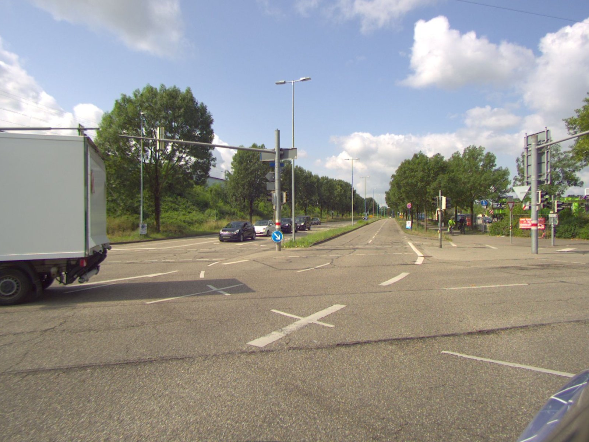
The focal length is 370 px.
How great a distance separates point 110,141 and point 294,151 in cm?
1802

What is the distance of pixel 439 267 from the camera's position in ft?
43.9

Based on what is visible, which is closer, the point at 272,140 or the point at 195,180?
the point at 272,140

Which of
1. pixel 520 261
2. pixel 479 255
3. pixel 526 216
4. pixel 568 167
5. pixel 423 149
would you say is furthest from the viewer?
pixel 423 149

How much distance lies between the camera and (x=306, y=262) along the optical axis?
47.7 ft

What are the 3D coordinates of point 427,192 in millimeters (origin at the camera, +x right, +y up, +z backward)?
(14305, 3017, -40775)

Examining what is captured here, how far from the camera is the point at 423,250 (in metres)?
21.3

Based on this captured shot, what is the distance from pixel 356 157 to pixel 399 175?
17.3 m

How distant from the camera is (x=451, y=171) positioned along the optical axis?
4290 cm

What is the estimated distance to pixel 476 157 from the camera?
143ft

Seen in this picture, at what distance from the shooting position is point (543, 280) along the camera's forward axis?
1055 centimetres

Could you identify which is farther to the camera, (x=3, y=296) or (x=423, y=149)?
(x=423, y=149)

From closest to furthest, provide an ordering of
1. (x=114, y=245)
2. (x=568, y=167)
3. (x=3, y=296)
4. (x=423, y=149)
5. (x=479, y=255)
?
1. (x=3, y=296)
2. (x=479, y=255)
3. (x=114, y=245)
4. (x=568, y=167)
5. (x=423, y=149)

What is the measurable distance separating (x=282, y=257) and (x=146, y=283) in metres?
7.63

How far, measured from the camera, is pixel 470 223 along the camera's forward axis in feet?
162

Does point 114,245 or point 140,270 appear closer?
point 140,270

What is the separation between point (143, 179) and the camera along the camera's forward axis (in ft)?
107

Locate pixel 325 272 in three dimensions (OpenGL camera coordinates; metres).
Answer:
(0.98, -1.60, -11.90)

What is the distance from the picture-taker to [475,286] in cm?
941

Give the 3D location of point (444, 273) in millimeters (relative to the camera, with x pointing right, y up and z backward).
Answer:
(4630, -1578, -11755)

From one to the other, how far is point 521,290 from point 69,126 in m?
17.9

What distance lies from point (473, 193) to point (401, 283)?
1534 inches

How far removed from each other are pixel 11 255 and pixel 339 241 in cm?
2255
